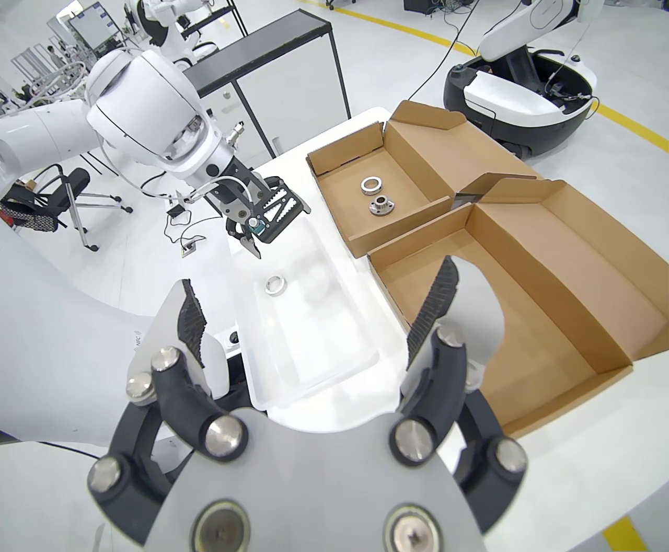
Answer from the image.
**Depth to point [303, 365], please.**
Looks like 45.4 cm.

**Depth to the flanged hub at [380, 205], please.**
Looks like 56.0 cm.

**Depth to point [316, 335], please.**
Looks like 47.5 cm.

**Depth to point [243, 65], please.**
Looks like 81.6 cm.

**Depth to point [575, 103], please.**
Looks like 114.1 cm.

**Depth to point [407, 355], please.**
Looks like 41.4 cm.

